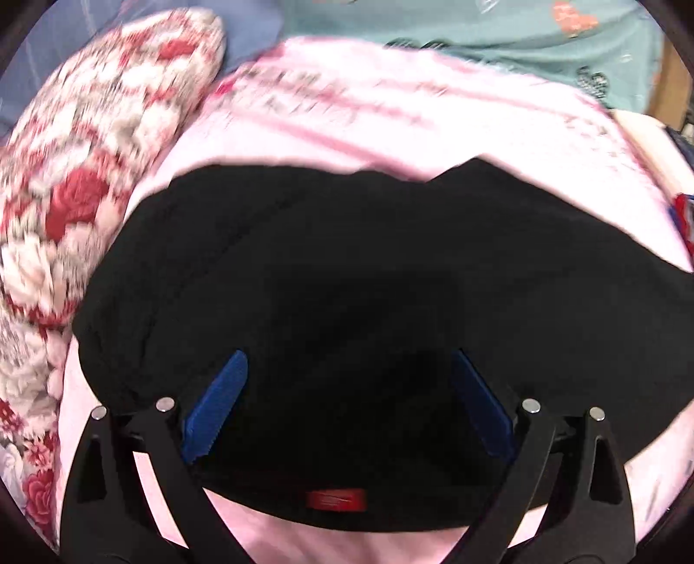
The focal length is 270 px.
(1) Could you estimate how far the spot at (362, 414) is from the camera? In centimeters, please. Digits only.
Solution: 10.7
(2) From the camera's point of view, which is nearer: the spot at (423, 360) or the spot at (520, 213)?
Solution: spot at (423, 360)
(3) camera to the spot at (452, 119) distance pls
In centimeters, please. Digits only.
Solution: 25.2
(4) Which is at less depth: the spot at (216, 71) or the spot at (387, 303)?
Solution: spot at (387, 303)
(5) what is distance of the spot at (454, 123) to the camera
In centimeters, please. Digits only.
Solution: 24.9
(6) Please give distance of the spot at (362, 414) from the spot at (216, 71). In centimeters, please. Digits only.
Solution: 52.7
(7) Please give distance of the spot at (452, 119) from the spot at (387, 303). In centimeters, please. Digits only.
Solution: 25.2
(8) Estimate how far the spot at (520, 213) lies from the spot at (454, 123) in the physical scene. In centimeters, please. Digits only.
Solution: 16.0
